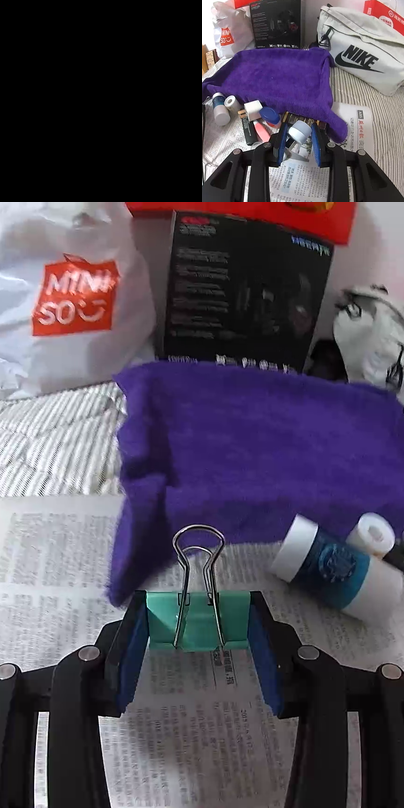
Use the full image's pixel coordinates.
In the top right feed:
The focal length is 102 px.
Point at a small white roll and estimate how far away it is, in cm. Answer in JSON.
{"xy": [231, 103], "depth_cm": 16.7}
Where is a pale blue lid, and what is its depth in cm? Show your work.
Location: (300, 132)
Edges: (293, 139), (307, 124)
Size in pixels = √((307 - 293)² + (139 - 124)²) = 21 px
Actual size ≈ 2.2 cm
Distance from the camera = focal length × actual size / size in pixels = 102 × 2.2 / 21 = 10.7 cm
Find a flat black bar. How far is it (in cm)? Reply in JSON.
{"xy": [249, 131], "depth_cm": 15.3}
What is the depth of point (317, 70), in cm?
26.7
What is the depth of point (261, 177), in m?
0.04
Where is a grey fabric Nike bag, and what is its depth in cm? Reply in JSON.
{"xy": [371, 54], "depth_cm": 18.2}
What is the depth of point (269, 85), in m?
0.23
